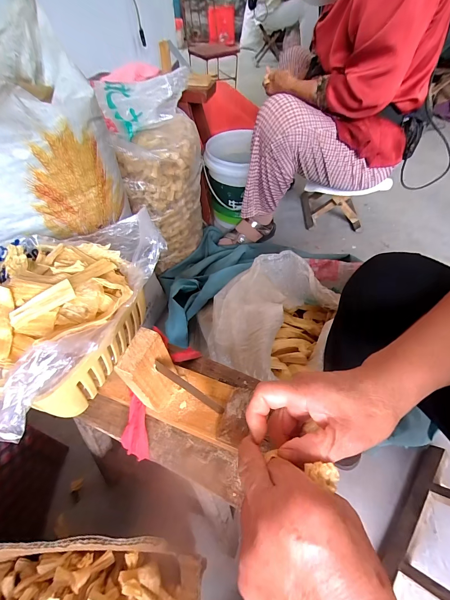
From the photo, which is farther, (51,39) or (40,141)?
(51,39)

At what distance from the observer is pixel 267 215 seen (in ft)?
3.194

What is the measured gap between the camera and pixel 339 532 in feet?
0.531

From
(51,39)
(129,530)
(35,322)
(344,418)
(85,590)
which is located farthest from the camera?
(129,530)

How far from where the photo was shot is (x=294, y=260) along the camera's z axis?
63.4cm

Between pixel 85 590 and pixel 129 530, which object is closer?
pixel 85 590

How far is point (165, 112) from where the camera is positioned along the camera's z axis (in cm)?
70.4

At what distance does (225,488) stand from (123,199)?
0.498m

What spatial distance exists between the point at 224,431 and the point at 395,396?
0.507 ft

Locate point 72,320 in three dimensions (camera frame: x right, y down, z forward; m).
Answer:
(-0.150, 0.021, 0.285)

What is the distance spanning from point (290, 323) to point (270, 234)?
0.476 meters

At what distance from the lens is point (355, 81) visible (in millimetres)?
662

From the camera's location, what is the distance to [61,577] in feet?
1.286

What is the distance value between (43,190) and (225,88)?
1179 mm

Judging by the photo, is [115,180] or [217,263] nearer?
[115,180]

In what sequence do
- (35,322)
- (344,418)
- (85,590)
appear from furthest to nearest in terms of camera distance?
(85,590) → (35,322) → (344,418)

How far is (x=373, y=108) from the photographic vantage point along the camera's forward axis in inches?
27.47

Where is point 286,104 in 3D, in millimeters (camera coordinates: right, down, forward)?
(138, -439, 646)

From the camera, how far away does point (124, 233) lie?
0.386 meters

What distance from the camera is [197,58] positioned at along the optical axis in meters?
1.967

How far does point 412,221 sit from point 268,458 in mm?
1236

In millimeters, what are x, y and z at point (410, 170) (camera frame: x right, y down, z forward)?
(828, -581, 1290)

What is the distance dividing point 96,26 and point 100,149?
119.1 centimetres
